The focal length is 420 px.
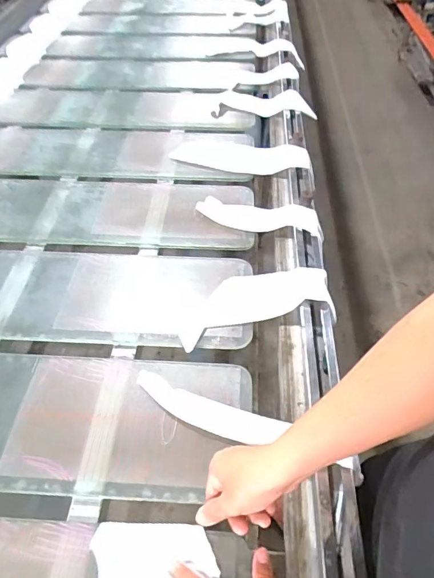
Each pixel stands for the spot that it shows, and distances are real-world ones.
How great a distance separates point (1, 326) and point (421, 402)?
630 millimetres

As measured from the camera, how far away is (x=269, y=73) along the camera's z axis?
128.6 centimetres

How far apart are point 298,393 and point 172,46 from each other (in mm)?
1395

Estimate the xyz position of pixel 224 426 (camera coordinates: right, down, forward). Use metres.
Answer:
(0.010, 0.189, 0.577)

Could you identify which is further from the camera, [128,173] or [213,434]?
[128,173]

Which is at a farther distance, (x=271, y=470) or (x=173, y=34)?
(x=173, y=34)

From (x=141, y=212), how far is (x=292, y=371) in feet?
1.527

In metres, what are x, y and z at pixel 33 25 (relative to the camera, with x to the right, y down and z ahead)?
(-0.674, -0.967, 1.541)

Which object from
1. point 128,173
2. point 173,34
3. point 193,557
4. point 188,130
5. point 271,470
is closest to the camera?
point 271,470

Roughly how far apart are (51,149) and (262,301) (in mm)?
697

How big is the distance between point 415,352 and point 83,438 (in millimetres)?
446

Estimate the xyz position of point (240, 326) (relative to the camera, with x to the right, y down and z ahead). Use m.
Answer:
(0.038, 0.062, 0.692)

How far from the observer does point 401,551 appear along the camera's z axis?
0.328 m

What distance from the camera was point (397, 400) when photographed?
0.365 meters

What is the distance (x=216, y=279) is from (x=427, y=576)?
0.539 metres

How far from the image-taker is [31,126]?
3.650 ft

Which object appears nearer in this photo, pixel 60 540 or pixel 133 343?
pixel 60 540

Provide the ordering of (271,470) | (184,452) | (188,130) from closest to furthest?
(271,470), (184,452), (188,130)

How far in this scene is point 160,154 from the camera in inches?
40.61

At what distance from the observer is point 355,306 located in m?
1.742

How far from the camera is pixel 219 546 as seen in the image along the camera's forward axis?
0.490 metres

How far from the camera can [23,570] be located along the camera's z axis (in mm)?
472

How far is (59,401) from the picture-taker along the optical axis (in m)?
0.613
